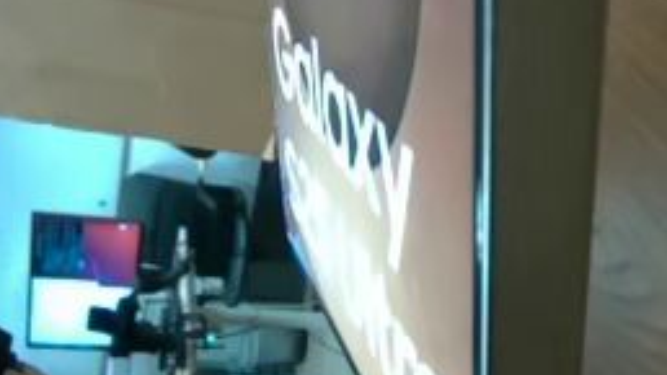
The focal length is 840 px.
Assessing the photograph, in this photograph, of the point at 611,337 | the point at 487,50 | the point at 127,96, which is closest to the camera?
the point at 487,50

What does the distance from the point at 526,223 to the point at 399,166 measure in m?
0.019

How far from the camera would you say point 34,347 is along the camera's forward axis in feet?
9.235

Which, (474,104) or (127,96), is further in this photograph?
(127,96)

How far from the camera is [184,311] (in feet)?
9.023

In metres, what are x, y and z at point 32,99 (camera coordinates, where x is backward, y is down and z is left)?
(-0.866, -0.085, 0.293)

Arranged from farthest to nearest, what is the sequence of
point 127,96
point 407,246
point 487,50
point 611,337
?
1. point 127,96
2. point 611,337
3. point 407,246
4. point 487,50

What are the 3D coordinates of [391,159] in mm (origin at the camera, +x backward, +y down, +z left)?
(-76, -2, -5)

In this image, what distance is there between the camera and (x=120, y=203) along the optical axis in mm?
3994

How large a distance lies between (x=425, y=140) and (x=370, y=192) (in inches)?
0.82

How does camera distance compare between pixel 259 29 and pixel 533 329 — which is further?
pixel 259 29

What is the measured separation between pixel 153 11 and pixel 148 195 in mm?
3130

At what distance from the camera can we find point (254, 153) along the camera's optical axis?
941mm

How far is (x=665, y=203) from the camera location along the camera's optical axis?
16.55 inches

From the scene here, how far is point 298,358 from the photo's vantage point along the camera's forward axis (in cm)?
364.0

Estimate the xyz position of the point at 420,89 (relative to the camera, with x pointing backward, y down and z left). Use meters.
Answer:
(-0.064, -0.007, -0.007)

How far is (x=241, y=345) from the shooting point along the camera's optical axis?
3.613 metres

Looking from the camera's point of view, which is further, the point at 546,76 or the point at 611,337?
the point at 611,337

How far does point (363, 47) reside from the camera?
0.263 feet

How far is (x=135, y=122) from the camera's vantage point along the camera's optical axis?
89.7 cm

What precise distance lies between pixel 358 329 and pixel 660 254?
1.179 feet

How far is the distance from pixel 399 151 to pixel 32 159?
414.2 cm

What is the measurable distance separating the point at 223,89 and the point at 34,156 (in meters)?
3.313
